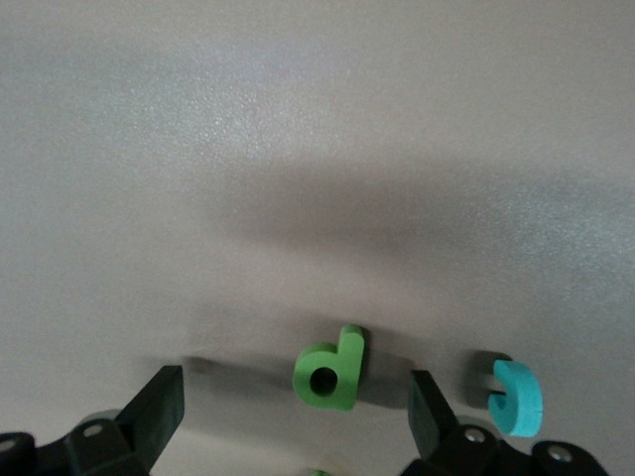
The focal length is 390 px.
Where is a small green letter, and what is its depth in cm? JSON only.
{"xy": [327, 371], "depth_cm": 15.0}
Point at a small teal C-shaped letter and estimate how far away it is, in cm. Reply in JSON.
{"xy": [514, 409], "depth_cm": 13.0}
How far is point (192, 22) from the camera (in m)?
0.130
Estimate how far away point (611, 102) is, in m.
0.127
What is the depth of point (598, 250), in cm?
13.7
